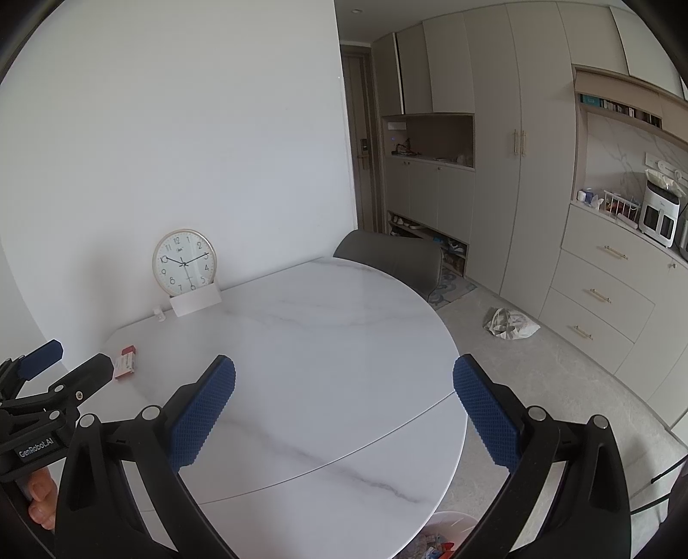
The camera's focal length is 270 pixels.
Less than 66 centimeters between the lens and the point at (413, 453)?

yes

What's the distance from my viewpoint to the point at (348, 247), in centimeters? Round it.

I'd estimate 116 centimeters.

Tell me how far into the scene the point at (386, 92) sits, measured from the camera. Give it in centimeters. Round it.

The point at (386, 92) sits about 212 centimeters away.

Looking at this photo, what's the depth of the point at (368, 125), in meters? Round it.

Close to 2.61 meters.

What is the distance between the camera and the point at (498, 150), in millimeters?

It's about 1447 millimeters away.

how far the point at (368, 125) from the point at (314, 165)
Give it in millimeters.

About 2138 millimeters.

